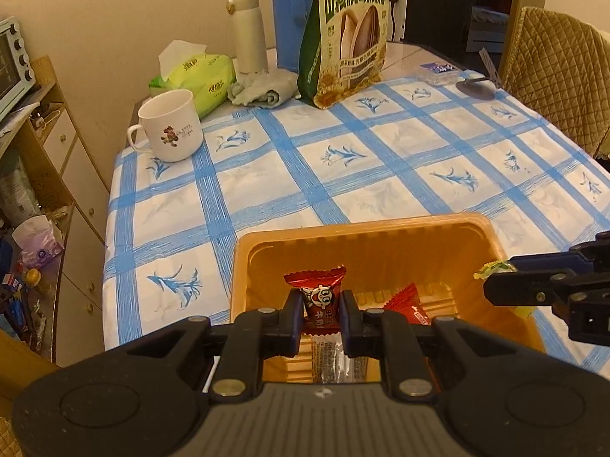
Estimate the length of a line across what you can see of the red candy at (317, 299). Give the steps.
Actual size ≈ 2.8 cm
Opposite edges: (314, 270), (321, 328)
Apparent size = √((321 - 314)² + (328 - 270)²) = 58 px
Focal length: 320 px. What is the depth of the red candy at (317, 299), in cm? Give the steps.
Distance = focal length × actual size / apparent size = 320 × 2.8 / 58 = 15.4 cm
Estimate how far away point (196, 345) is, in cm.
8.0
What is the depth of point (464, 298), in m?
0.26
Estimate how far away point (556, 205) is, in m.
0.35
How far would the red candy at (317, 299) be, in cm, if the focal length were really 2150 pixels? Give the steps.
Distance = focal length × actual size / apparent size = 2150 × 2.8 / 58 = 103.8 cm
